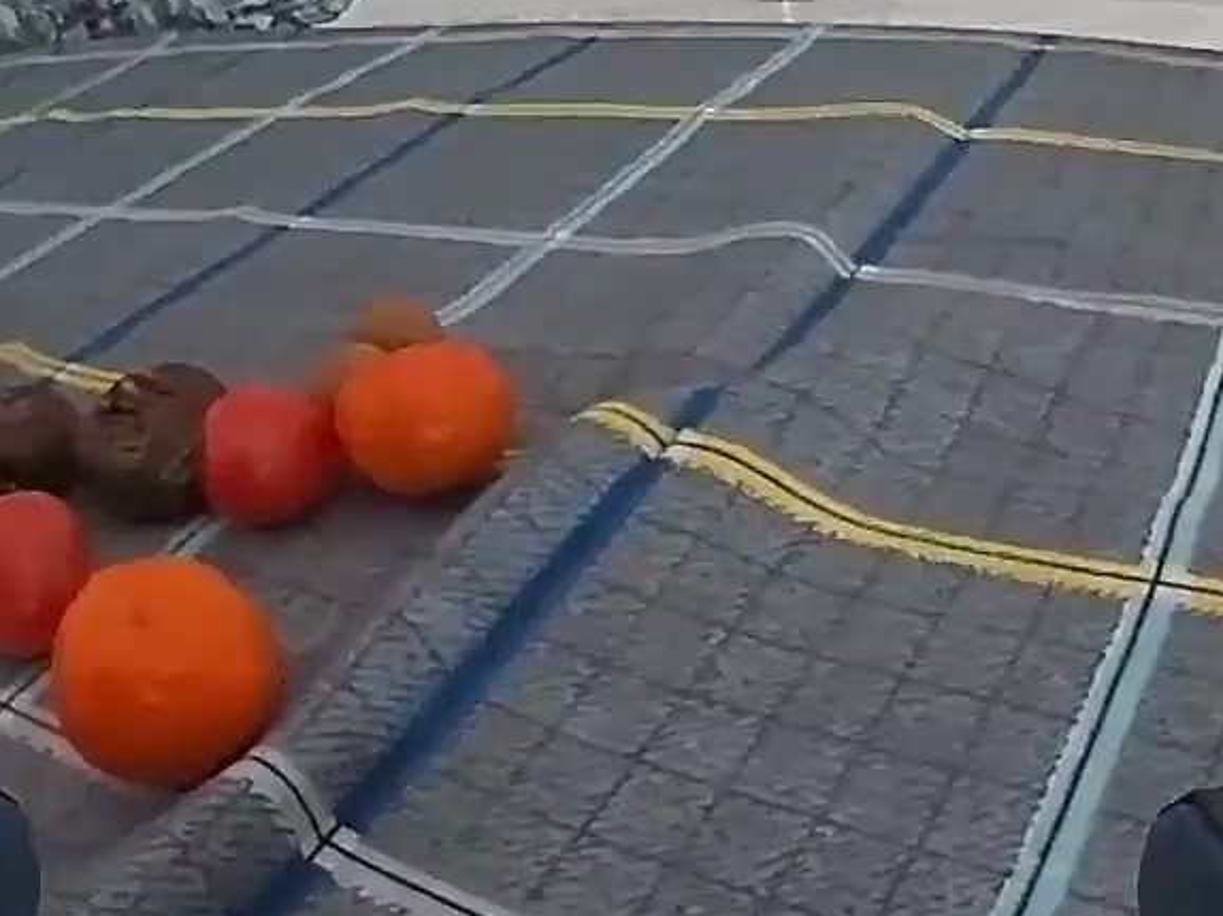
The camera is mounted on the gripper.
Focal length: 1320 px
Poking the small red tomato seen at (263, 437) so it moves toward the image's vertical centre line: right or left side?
left
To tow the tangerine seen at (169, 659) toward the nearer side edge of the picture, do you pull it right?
no
